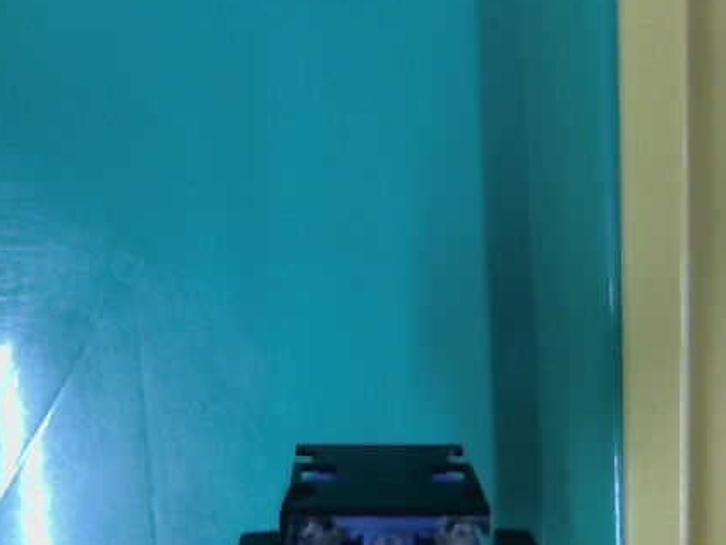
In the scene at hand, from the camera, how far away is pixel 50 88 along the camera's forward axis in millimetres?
207

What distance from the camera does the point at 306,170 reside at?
21.0 centimetres

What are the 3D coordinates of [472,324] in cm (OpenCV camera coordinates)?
(2.9, 1.4, 21.4)

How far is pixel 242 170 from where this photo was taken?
21.0 cm

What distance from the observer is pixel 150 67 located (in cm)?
20.7

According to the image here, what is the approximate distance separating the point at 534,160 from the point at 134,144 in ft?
0.341

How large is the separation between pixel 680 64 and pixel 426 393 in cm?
10.2

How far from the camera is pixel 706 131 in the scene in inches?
8.19

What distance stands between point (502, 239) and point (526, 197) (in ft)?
0.040

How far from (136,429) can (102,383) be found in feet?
0.052

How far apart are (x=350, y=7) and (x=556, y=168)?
0.218ft

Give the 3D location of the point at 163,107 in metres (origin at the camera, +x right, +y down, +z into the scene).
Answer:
(-0.052, -0.043, 0.208)

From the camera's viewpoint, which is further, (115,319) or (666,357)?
(115,319)

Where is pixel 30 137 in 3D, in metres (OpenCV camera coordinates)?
(-0.088, -0.036, 0.208)

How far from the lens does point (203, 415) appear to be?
21.6 cm

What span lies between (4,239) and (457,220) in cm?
12.1

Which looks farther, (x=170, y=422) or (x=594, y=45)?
(x=170, y=422)

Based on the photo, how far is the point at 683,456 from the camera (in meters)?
0.191

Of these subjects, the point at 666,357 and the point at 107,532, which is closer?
the point at 666,357

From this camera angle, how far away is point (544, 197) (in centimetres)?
20.6

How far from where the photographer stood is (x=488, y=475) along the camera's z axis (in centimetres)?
21.8
